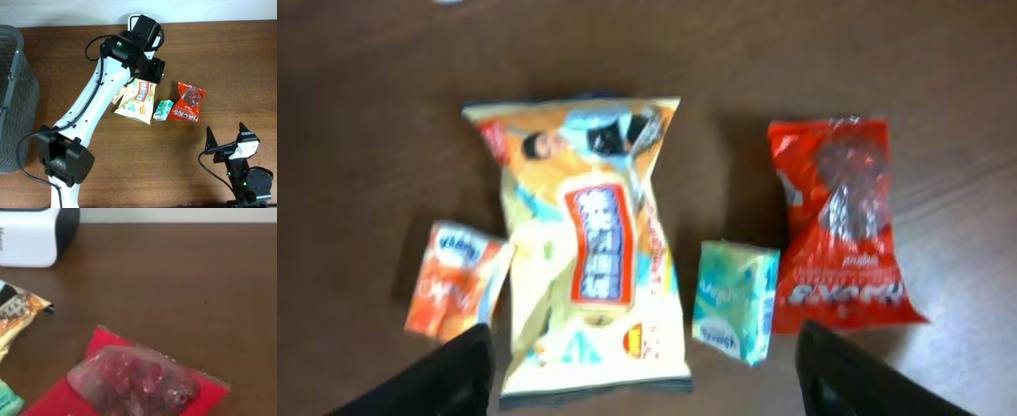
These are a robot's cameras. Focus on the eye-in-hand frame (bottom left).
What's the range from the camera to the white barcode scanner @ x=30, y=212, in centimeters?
52.3

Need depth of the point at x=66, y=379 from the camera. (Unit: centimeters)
29.6

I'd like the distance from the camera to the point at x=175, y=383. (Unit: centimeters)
30.4

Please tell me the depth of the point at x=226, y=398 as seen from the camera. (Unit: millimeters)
336

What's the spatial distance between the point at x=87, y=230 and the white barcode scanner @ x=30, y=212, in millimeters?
113

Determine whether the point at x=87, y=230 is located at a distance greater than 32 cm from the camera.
Yep.

